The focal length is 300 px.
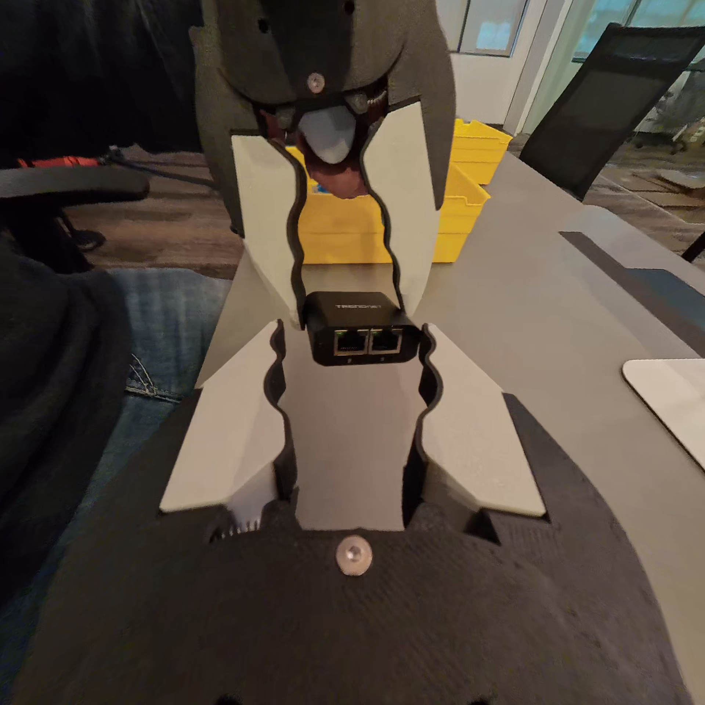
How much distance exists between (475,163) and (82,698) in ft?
2.950

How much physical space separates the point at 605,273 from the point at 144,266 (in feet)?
6.396

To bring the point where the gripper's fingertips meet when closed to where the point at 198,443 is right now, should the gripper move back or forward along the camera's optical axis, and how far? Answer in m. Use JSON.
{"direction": "back", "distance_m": 0.079}

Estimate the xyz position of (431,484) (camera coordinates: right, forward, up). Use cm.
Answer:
(1.9, 7.1, -3.1)

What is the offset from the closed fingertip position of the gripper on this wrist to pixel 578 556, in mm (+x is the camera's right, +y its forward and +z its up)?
(40, -99, -52)

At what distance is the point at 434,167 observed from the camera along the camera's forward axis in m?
0.125

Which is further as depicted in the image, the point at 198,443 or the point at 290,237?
the point at 290,237

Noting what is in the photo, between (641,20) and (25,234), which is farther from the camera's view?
(641,20)

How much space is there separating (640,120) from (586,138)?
165 mm

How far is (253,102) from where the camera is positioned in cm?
11.8

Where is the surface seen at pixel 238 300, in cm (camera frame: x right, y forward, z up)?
(-14.6, 37.9, 6.7)

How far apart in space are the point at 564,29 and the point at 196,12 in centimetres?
562.1

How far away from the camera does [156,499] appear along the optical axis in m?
0.061

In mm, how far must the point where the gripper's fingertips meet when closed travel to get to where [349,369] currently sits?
164

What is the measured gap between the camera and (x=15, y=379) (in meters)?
0.199

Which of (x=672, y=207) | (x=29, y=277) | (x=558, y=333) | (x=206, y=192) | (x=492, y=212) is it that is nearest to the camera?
(x=29, y=277)

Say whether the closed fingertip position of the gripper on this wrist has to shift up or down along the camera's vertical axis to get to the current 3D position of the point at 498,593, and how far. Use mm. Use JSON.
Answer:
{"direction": "down", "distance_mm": 52}

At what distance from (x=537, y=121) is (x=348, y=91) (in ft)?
18.744

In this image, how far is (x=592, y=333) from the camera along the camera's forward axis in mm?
372

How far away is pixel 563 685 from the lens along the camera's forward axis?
1.48 inches

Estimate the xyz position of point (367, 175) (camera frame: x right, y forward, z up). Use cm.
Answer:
(0.6, 12.7, 7.6)

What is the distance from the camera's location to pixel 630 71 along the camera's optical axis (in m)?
0.933

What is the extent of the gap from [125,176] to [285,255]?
0.451 metres

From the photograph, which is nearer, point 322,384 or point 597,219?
point 322,384

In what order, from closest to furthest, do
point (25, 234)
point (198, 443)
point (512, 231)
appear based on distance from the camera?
point (198, 443)
point (25, 234)
point (512, 231)

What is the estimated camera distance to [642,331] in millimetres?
381

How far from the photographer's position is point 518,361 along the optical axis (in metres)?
0.333
